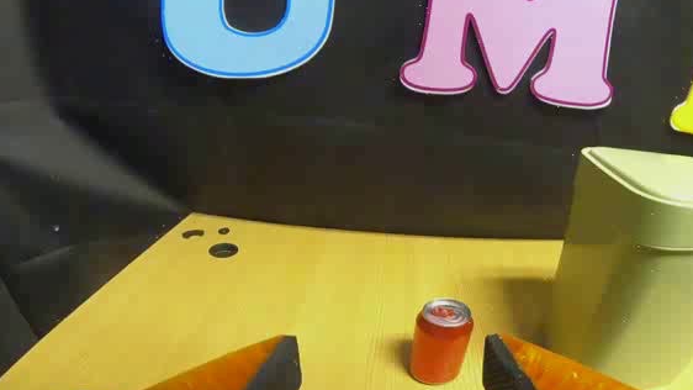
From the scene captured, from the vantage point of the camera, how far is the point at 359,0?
0.524 m

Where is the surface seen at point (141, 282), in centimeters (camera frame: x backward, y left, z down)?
(-58.8, 34.7, 16.8)

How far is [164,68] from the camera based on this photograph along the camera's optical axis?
2.011 ft

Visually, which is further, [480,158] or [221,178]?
[221,178]

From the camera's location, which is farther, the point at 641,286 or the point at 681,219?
the point at 641,286

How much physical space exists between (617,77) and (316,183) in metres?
0.565

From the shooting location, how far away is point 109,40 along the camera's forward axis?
591 mm

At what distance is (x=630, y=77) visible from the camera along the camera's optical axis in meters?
0.496

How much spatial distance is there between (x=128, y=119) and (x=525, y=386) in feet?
2.567

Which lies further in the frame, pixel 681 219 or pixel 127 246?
pixel 127 246

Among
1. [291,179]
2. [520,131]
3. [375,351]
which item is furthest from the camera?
[291,179]

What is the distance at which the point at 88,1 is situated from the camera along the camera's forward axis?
1.816ft

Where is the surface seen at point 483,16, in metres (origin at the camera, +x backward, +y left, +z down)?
(-0.502, -0.199, -0.298)

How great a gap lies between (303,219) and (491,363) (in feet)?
2.118

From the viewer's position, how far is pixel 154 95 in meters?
0.644

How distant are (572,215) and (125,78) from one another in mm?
768

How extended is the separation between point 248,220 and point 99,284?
40.5 cm

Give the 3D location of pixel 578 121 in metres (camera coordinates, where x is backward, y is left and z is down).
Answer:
(-0.560, -0.382, -0.134)

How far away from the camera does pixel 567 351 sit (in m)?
0.367

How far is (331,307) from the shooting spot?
560 mm

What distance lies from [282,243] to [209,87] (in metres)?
0.350

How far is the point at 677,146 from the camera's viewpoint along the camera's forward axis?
1.739 feet

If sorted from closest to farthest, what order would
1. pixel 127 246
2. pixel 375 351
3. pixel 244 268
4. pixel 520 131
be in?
pixel 375 351 < pixel 520 131 < pixel 244 268 < pixel 127 246
